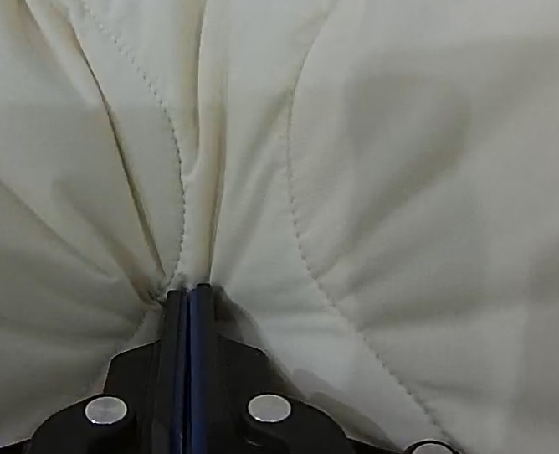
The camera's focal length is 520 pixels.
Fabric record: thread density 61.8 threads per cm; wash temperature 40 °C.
Depth reading at pixel 92,224 in cm? Just the number.

12.0

What depth would a depth sensor at the camera report for the cream quilt seen at 279,36 in cm? Just the number.

12.2

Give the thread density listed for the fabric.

61.8 threads per cm

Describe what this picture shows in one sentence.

A black gripper with its fingers closed together is pinching a piece of cream quilted fabric, pulling it into folds.

Pixel 385,213 closer than 5cm to the lens?

No

From the camera, how far is pixel 107,249 in cm? Just the number.

12.1

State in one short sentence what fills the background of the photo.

The background is filled with pale, cream-coloured quilted fabric.

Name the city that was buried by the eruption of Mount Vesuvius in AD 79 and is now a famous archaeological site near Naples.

The city was Pompeii.

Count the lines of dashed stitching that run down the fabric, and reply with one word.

Two

